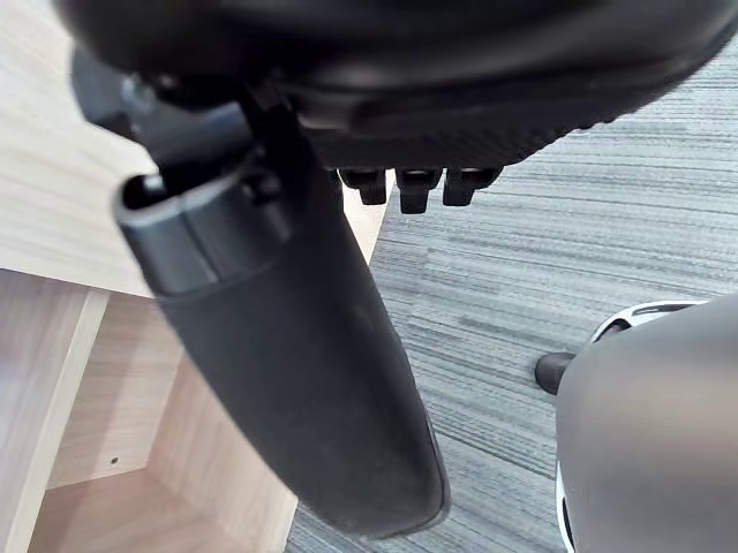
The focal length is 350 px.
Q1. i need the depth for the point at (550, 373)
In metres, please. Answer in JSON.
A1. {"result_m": 0.519}

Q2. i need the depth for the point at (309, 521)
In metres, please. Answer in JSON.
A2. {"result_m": 0.649}

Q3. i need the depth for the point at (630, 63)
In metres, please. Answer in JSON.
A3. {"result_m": 0.044}

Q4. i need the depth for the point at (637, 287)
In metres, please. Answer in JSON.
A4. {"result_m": 0.514}

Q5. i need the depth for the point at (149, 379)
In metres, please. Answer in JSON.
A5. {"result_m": 0.724}

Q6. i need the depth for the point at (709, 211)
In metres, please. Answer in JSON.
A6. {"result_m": 0.496}

